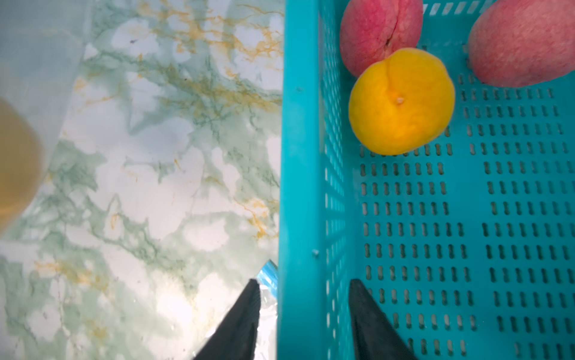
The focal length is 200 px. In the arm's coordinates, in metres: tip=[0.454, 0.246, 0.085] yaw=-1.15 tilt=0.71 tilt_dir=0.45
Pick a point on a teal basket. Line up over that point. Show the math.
Teal basket: pixel (305, 156)
Going straight down, the gripper lands at: (300, 290)
Offset right in the image: about 0.003 m
Offset up in the image: about 0.052 m
Image right, in the arm's axes = (cos(yaw), sin(yaw)) = (cos(-1.15), sin(-1.15)) = (0.408, -0.913)
Image up, in the arm's axes = (-sin(yaw), cos(yaw)) = (0.913, 0.408)
Move = offset right * image right + offset up * image up = 0.003 * (0.408, -0.913) + 0.052 * (0.913, 0.408) = (0.049, 0.018) m
Target = tip + move = (0.454, 0.246) + (0.049, 0.018) = (0.503, 0.264) m
Length of the move = sqrt(0.049^2 + 0.018^2) = 0.052 m
Lined up before moving (within 0.02 m)? 0.052 >= 0.02, so no
